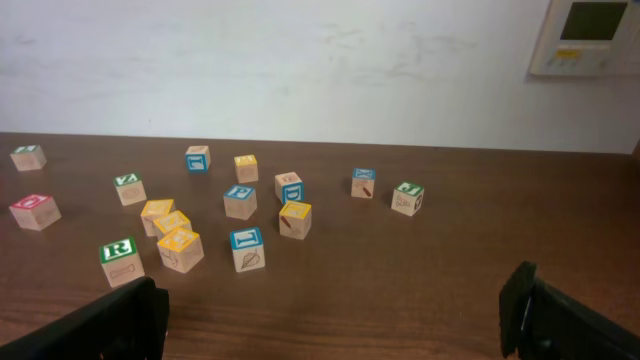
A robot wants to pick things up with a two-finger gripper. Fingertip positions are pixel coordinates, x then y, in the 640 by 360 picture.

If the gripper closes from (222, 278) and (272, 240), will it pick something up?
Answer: Yes

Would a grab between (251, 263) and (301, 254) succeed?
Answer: No

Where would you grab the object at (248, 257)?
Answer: [[222, 261], [272, 250]]

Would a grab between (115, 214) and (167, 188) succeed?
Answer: No

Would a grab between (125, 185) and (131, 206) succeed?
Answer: Yes

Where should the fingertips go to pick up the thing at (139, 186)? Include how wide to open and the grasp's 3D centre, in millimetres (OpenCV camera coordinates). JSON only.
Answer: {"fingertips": [[102, 206], [154, 182]], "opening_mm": 75, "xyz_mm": [-257, 21, 443]}

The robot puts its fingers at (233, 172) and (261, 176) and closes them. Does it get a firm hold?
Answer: Yes

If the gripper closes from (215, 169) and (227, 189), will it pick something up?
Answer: No

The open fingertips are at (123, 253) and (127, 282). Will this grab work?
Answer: Yes

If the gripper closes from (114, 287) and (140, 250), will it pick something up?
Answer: Yes

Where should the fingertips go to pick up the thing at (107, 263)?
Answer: [[93, 292], [152, 247]]

